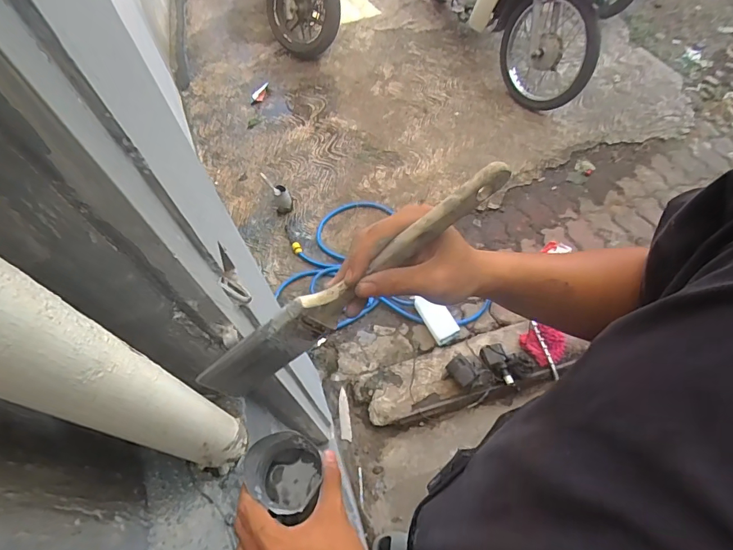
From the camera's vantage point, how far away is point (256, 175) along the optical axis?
208.5 centimetres

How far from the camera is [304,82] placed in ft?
8.039

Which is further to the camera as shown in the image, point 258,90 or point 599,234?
point 258,90

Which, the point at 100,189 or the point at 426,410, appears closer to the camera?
the point at 100,189

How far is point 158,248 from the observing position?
376 mm

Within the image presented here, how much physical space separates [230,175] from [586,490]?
211.0 cm

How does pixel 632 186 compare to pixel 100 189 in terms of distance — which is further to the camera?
pixel 632 186

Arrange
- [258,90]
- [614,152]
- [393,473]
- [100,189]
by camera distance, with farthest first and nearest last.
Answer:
[258,90] > [614,152] > [393,473] > [100,189]

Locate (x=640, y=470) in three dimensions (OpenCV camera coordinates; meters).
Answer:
(0.147, 0.105, 0.225)

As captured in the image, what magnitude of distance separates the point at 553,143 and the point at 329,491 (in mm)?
2136

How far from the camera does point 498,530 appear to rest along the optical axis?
1.128 ft

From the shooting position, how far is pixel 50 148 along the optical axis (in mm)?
271

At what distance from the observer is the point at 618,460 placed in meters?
0.243

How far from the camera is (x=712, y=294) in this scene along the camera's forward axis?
238 mm

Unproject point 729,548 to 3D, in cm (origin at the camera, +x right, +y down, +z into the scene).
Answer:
(14.6, 11.0, 16.8)

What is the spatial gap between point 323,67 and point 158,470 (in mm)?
2431

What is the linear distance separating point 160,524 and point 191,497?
4.7 cm

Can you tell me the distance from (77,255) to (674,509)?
424 mm

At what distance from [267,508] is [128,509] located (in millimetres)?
288

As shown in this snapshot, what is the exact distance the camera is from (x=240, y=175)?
2.092m

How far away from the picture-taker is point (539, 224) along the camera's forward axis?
6.047 ft

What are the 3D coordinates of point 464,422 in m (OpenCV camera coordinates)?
(0.334, 0.502, 1.422)

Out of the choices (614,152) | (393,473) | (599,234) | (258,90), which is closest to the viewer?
(393,473)
